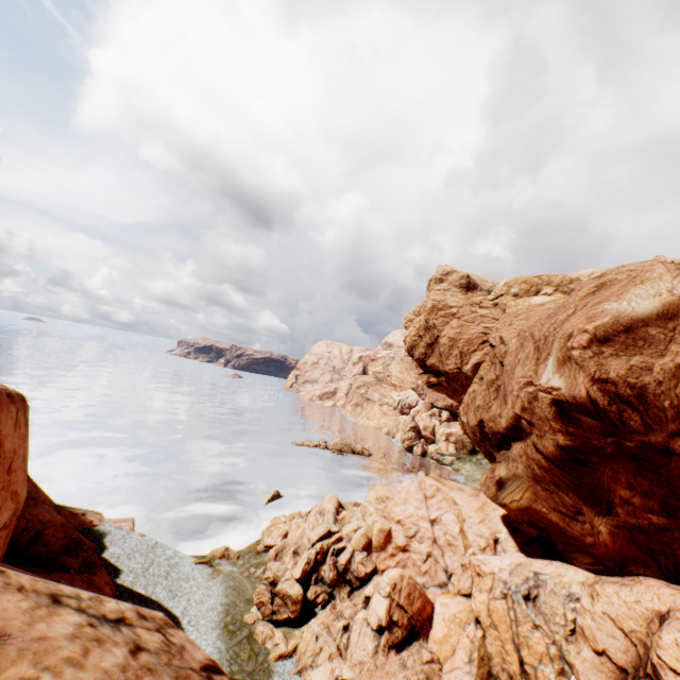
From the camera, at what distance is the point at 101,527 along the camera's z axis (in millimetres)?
30094

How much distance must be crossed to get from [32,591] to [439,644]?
24354mm

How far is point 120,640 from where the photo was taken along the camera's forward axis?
436cm

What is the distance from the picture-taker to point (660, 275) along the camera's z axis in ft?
44.6

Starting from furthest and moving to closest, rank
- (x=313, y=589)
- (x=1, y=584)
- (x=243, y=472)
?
(x=243, y=472), (x=313, y=589), (x=1, y=584)

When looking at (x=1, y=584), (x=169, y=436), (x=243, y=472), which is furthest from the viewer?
(x=169, y=436)

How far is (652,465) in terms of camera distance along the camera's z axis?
13.8 meters

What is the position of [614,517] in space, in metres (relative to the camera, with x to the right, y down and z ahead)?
(12.65, 8.20, 15.66)

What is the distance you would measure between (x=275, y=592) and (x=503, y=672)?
47.0 feet

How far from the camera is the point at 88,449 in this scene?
47.6 meters

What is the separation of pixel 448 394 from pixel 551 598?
43.6m

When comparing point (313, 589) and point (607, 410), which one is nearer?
point (607, 410)

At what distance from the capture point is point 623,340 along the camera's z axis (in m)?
13.9

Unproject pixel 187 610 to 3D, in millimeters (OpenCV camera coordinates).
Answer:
(-9943, 17634, 22172)

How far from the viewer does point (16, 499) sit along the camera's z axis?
18094 mm

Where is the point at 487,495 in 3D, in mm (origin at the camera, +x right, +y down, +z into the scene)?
(9278, 9814, 21438)

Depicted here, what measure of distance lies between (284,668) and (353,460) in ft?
158

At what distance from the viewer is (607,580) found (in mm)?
16250

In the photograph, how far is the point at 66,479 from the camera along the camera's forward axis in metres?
38.3

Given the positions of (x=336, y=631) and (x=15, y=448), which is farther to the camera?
(x=336, y=631)

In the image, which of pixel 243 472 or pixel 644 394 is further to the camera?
pixel 243 472

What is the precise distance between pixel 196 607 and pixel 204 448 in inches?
1464

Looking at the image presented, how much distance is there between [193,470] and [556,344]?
47998mm
